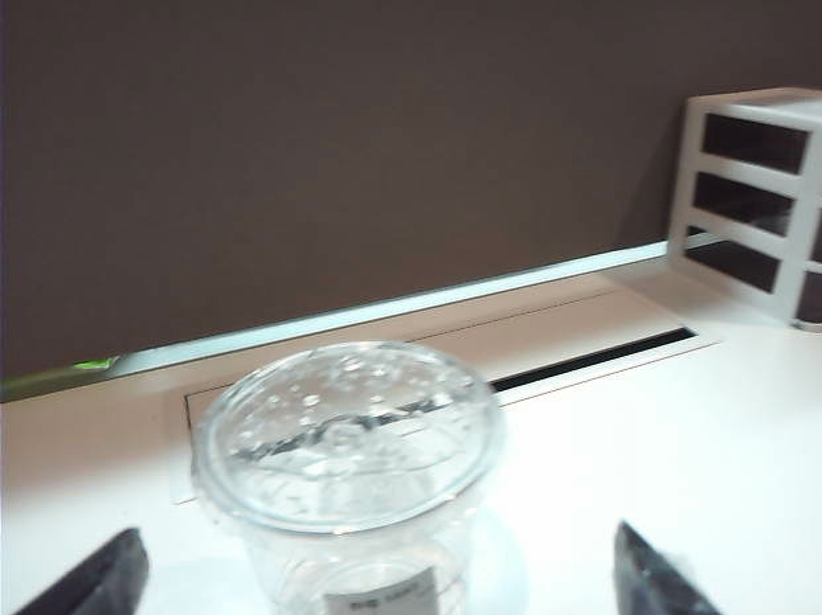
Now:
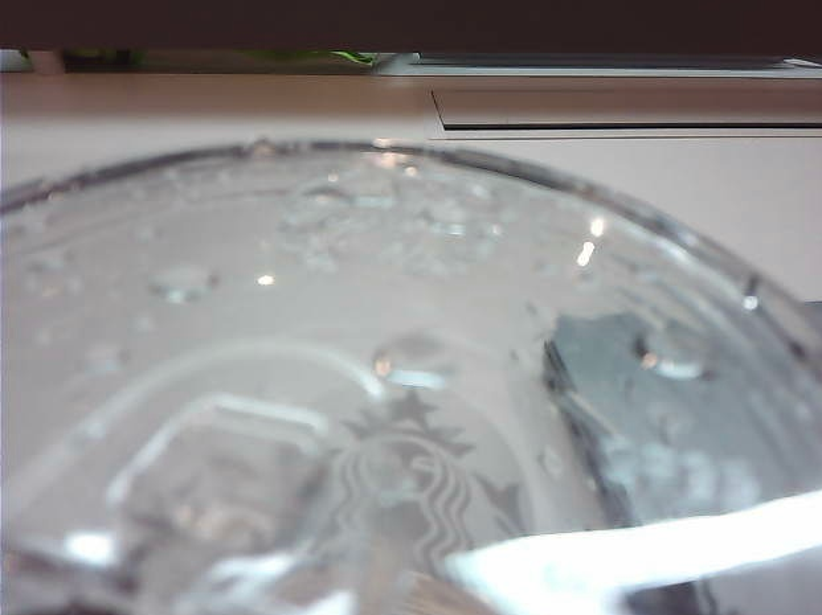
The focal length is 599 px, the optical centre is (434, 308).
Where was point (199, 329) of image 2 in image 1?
out of view
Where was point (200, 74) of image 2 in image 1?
out of view
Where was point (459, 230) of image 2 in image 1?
out of view
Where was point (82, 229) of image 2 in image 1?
out of view
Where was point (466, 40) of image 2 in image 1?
[225, 317]
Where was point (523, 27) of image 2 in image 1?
[289, 291]
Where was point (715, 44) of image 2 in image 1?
[495, 264]
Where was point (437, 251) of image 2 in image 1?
out of view
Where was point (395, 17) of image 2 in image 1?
[127, 316]
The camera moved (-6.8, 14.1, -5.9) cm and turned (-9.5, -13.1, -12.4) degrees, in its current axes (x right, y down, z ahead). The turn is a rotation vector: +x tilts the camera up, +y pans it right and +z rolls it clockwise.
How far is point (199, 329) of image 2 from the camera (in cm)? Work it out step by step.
In image 1: out of view, so can't triangulate
Depth ≈ 23.9 cm
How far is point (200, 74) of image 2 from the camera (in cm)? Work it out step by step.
In image 1: out of view, so can't triangulate
Depth ≈ 50.6 cm
